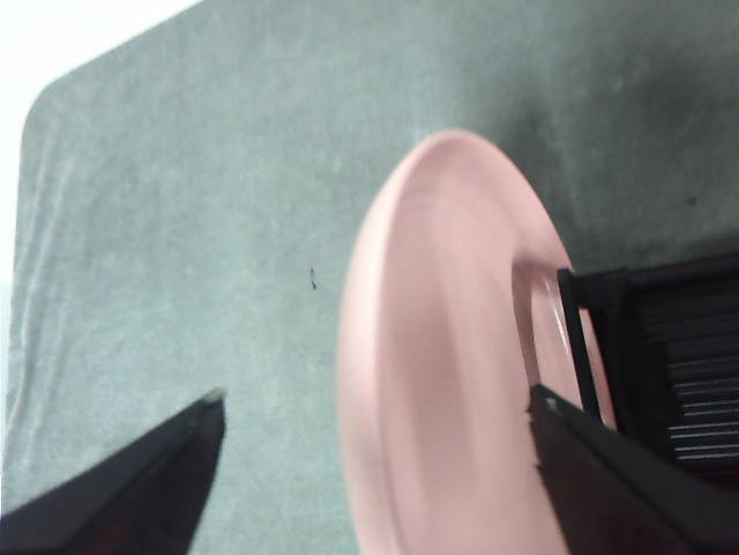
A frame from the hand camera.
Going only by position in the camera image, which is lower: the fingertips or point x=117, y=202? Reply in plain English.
In the camera image, the fingertips appear lower than point x=117, y=202.
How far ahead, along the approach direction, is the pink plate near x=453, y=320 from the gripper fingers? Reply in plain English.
Measured along the approach axis, the fingertips are short of the pink plate near x=453, y=320 by 3.5 in.
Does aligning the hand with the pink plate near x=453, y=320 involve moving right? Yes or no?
Yes.
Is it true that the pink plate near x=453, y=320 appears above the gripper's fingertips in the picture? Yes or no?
Yes.
